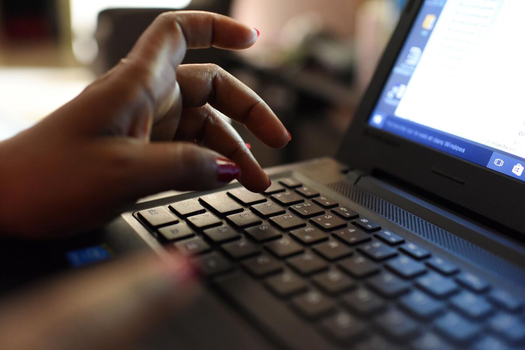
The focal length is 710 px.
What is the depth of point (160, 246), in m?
0.293
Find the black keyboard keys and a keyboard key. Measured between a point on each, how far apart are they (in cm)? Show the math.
Black keyboard keys: pixel (313, 305), depth ≈ 25.4 cm
Keyboard key: pixel (456, 327), depth ≈ 24.9 cm
Difference across the image ≈ 5.1 cm
Depth difference = 25.4 - 24.9 = 0.5 cm
Distance = √(difference across the image² + depth difference²) = √(5.1² + 0.5²) = 5.1 cm
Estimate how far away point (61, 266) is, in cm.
27.8
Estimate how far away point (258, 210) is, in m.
0.326
